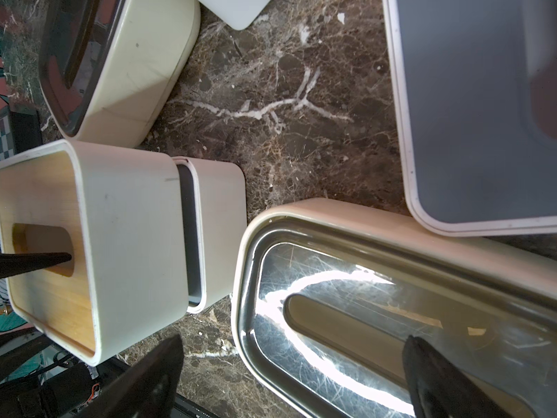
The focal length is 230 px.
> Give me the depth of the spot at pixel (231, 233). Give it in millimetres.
219 millimetres
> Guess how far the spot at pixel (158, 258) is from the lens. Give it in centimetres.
16.0 centimetres
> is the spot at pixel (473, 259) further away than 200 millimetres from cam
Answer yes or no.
no
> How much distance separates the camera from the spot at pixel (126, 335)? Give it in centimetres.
14.5 centimetres
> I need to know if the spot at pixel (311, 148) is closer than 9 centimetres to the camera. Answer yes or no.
no
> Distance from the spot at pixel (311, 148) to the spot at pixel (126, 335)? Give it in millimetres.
177 millimetres
